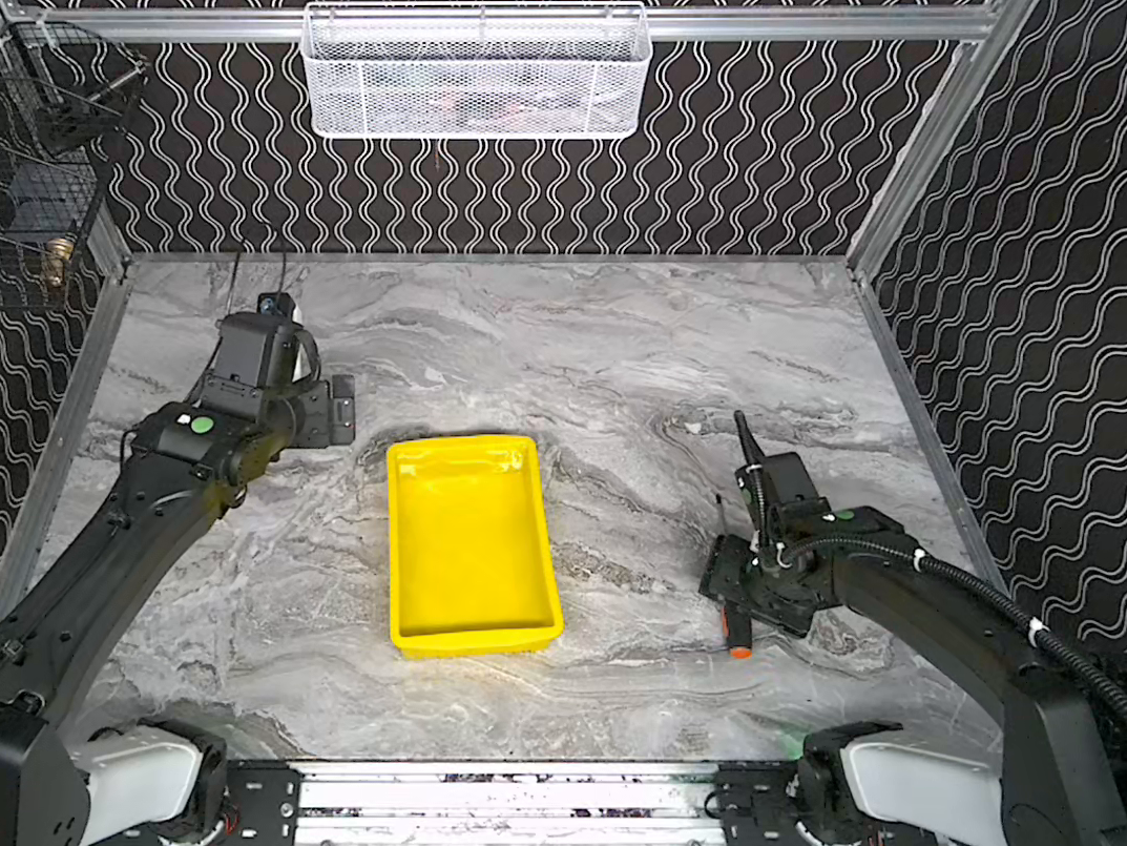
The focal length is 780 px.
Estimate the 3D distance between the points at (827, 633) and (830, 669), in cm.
4.0
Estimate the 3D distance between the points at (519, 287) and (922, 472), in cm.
59.0
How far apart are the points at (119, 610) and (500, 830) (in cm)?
44.5
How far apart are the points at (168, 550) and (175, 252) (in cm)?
83.8
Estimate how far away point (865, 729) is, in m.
0.677
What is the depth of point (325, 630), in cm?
87.6
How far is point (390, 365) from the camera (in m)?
1.108
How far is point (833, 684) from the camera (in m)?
0.840
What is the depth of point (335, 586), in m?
0.903
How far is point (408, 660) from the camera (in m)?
0.851
